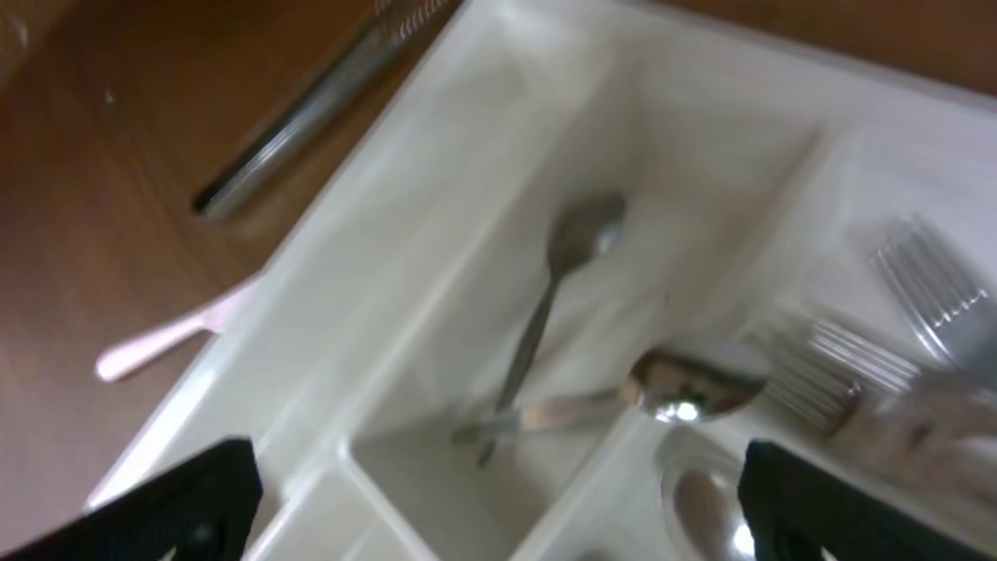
find the forward offset of the thin metal utensil seen at (x=932, y=282) from the fingertips along the gripper's pointing direction

about 8.9 cm

The thin metal utensil seen at (x=932, y=282), relative to the gripper: left side or right side?

right

